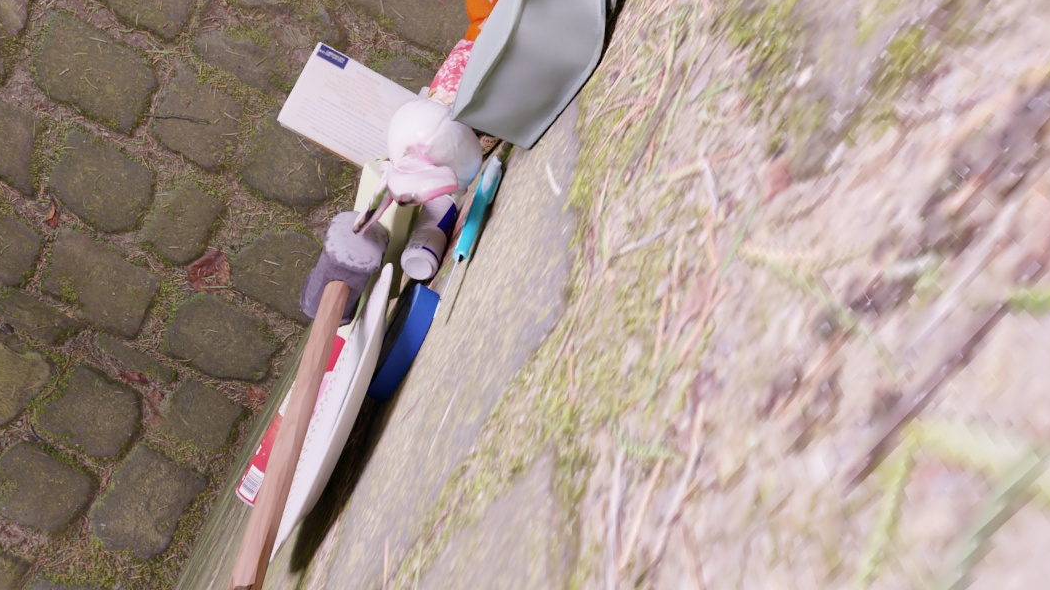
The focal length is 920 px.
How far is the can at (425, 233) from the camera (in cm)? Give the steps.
Opposite edges: (446, 195), (413, 279)
Real size across the view ≈ 8.0 cm
Apparent size = sqrt((446 - 413)^2 + (279 - 195)^2) = 90 px
Depth = focal length * real size / apparent size = 920 * 8.0 / 90 = 81.8 cm
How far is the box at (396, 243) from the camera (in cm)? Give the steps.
Opposite edges: (367, 162), (360, 312)
Real size across the view ≈ 14.2 cm
Apparent size = sqrt((367 - 360)^2 + (312 - 162)^2) = 150 px
Depth = focal length * real size / apparent size = 920 * 14.2 / 150 = 87.1 cm
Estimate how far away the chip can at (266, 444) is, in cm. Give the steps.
Opposite edges: (346, 332), (240, 500)
Real size across the view ≈ 22.2 cm
Apparent size = sqrt((346 - 240)^2 + (500 - 332)^2) = 199 px
Depth = focal length * real size / apparent size = 920 * 22.2 / 199 = 102.6 cm
